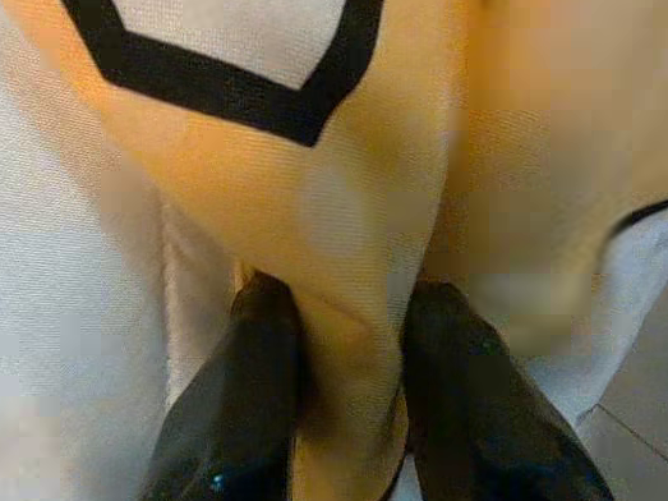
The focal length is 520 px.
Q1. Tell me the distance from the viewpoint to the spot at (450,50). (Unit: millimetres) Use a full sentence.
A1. In camera coordinates, the spot at (450,50) has a depth of 66 mm.

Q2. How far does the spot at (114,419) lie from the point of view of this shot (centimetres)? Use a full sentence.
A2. The spot at (114,419) sits 9.2 cm from the camera.

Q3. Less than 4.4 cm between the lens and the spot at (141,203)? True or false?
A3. False

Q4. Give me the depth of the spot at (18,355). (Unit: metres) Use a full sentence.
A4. Looking through the camera, the spot at (18,355) is about 0.083 m away.

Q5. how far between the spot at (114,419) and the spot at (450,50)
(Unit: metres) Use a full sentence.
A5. The vector from the spot at (114,419) to the spot at (450,50) has a length of 0.082 m.

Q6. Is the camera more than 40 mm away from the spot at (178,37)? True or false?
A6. True

